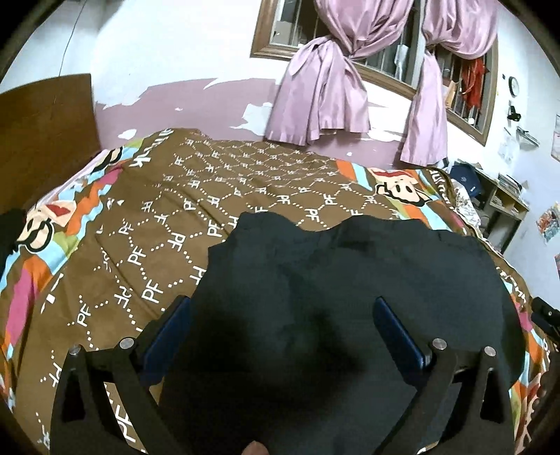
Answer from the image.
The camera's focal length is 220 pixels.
(1) which is deeper the surface at x=292, y=175 or the surface at x=381, y=377
(A) the surface at x=381, y=377
(B) the surface at x=292, y=175
Solution: B
(2) Report the depth value at the surface at x=340, y=121.
(A) 234 cm
(B) 52 cm
(C) 142 cm
(D) 86 cm
Solution: D
(3) Work out how far the surface at x=212, y=278 is from the camera's viewpoint.
(A) 18 cm
(B) 30 cm
Solution: A
(4) the depth at the surface at x=284, y=155?
(A) 40 cm
(B) 81 cm
(C) 167 cm
Solution: B
